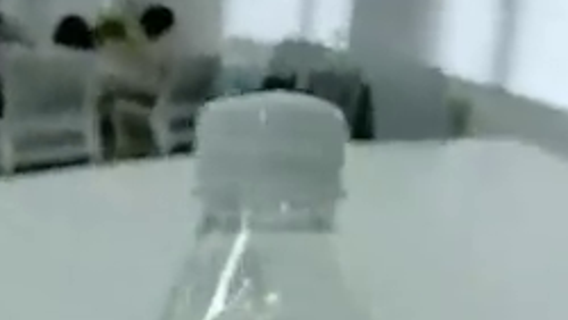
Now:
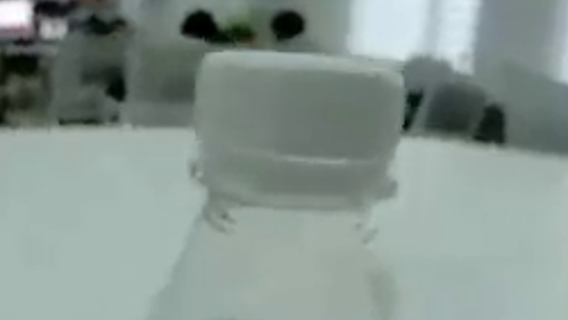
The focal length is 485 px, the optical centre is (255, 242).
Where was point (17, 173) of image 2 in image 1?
out of view
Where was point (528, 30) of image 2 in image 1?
[402, 6]
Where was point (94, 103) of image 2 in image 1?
out of view
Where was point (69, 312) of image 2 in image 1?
out of view
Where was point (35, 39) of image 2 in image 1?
out of view
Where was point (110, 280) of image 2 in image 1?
out of view
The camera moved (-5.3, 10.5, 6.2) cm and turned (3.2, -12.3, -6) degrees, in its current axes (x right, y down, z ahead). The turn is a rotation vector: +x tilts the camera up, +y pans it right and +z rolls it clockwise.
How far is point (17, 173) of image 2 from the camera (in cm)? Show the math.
Match in image 1: out of view, so can't triangulate
Depth by eye: about 56.4 cm
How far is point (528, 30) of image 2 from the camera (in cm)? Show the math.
Match in image 1: (402, 6)
Lens distortion: too large to triangulate
Depth by eye: about 252.8 cm
